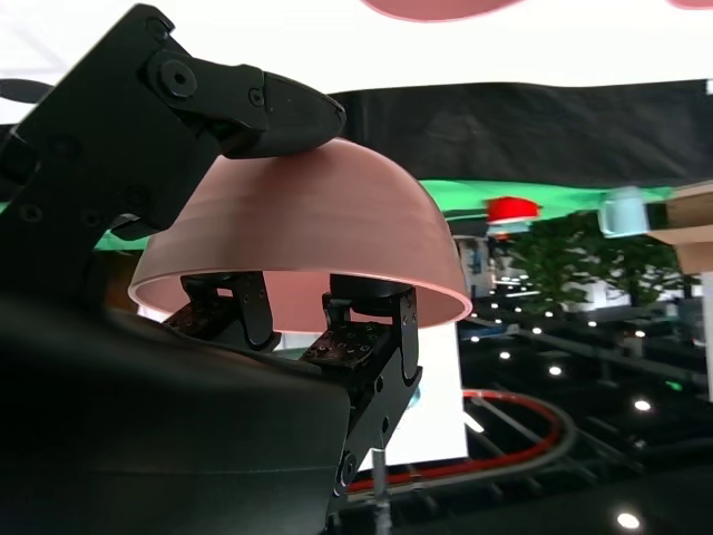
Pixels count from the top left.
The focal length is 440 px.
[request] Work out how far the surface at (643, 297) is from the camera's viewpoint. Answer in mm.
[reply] About 3545 mm.
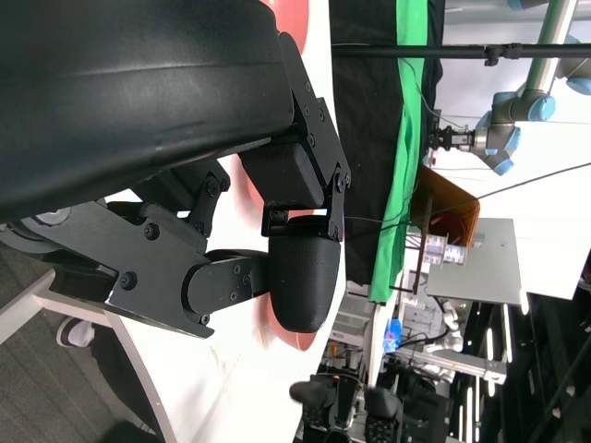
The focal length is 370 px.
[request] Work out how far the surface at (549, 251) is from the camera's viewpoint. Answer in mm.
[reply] About 2150 mm.
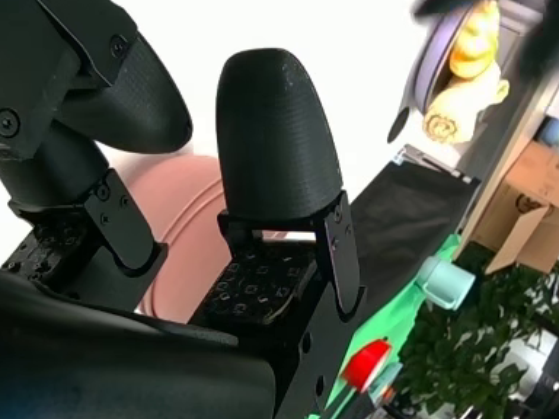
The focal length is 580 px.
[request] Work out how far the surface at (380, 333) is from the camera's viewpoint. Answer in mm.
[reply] About 1032 mm.
